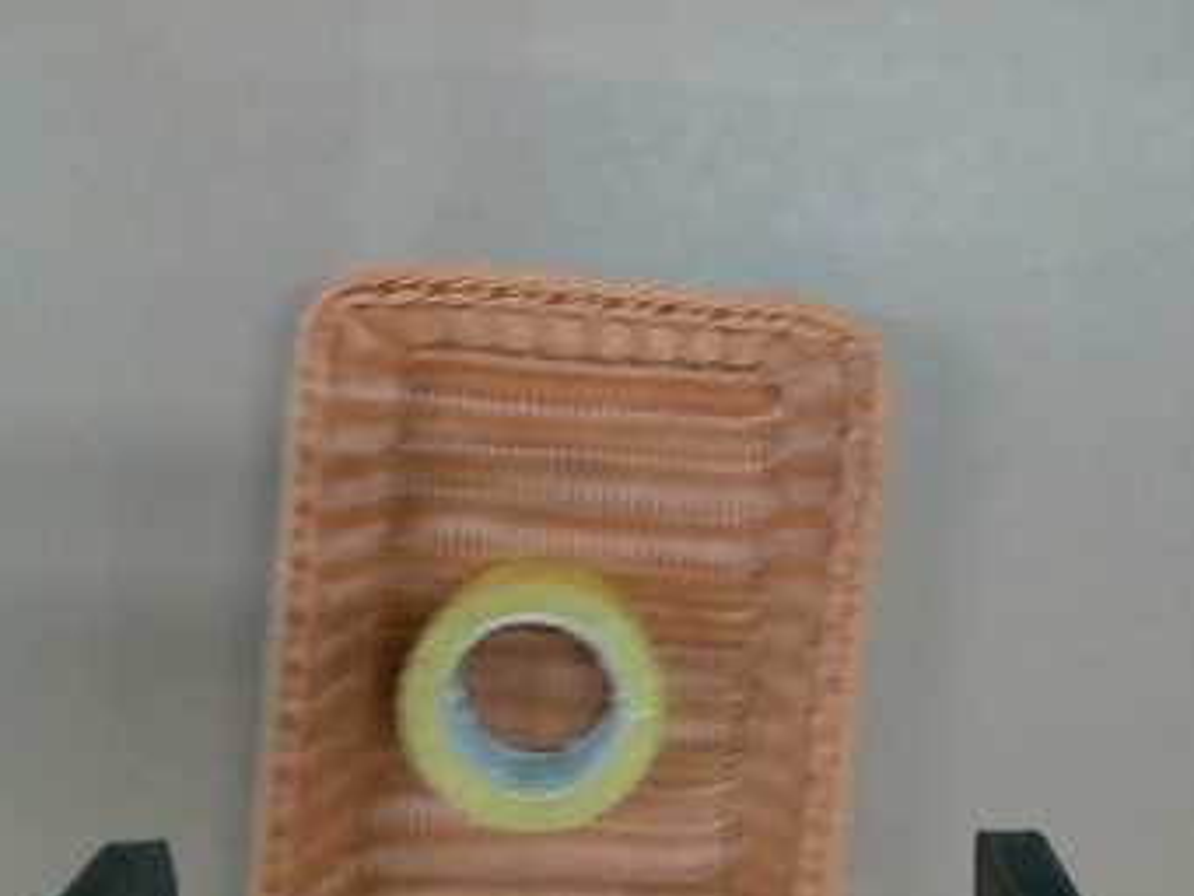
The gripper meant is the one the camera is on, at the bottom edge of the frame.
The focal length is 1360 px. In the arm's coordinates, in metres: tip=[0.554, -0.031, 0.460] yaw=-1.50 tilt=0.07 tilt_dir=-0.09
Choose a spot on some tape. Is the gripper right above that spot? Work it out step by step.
Tape: at (512, 789)
Going straight down, the gripper lands at: (623, 448)
Offset right in the image ≈ -0.050 m
Offset up in the image ≈ -0.145 m
Image right, in the arm's axes = (cos(yaw), sin(yaw)) = (cos(-1.50), sin(-1.50)) = (0.071, -0.997)
Image up, in the arm's axes = (-sin(yaw), cos(yaw)) = (0.997, 0.071)
Move = offset right × image right + offset up × image up = -0.050 × (0.071, -0.997) + (-0.145) × (0.997, 0.071) = (-0.148, 0.040) m
Target = tip + move = (0.554, -0.031) + (-0.148, 0.040) = (0.406, 0.009) m
Distance to move = √((-0.148)² + 0.040²) = 0.153 m
Lined up (within 0.02 m)? 0.153 ≥ 0.02, so no
